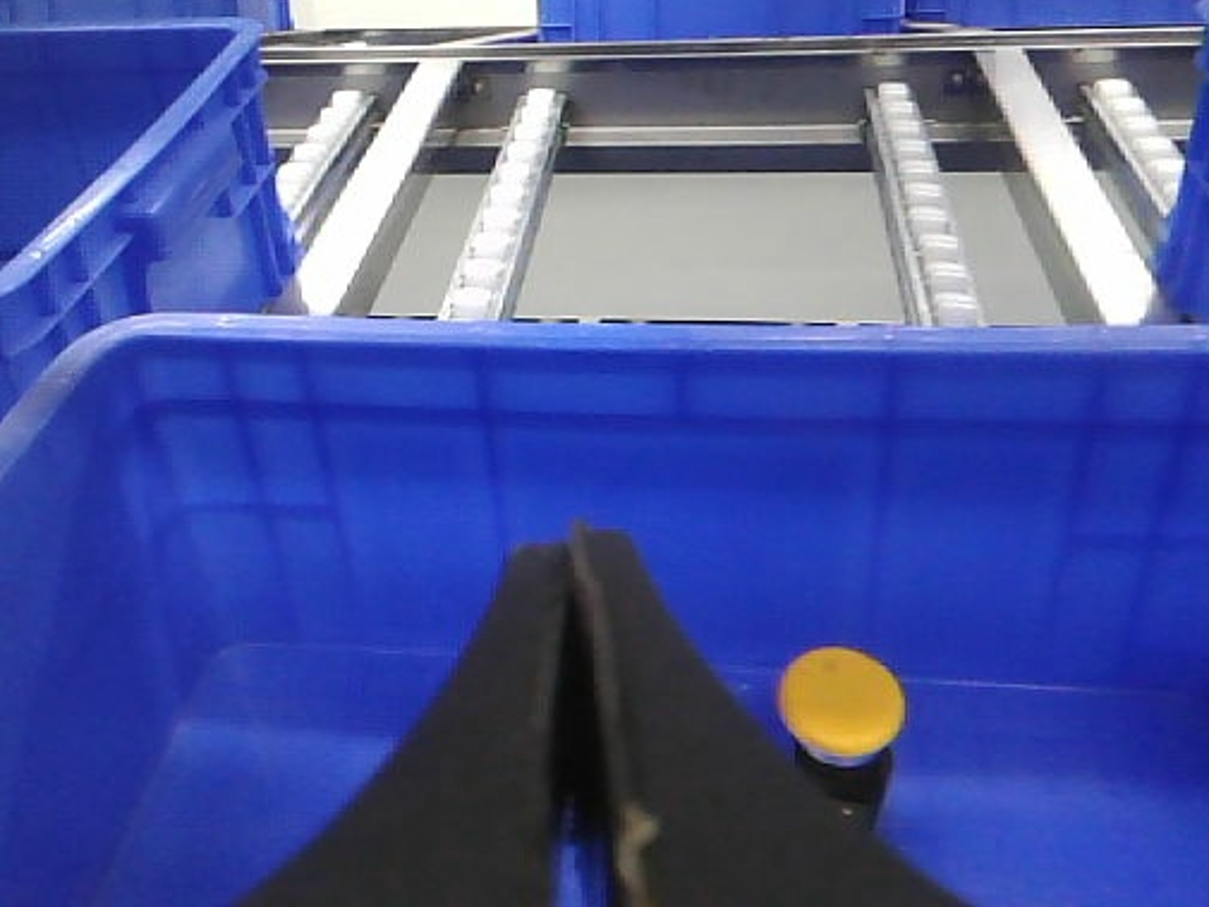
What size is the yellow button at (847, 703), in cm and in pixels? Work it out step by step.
Real span ≈ 3.8 cm
Edges: (779, 703), (903, 703)
Apparent span = 903 − 779 = 124 px
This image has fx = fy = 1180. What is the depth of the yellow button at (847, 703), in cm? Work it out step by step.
Depth = focal length × real span ÷ apparent span = 1180 × 3.8 ÷ 124 = 36.2 cm
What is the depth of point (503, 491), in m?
0.439
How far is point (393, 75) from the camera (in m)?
1.080
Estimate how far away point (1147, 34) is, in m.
1.031
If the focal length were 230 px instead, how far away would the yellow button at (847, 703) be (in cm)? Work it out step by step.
Depth = focal length × real span ÷ apparent span = 230 × 3.8 ÷ 124 = 7.0 cm
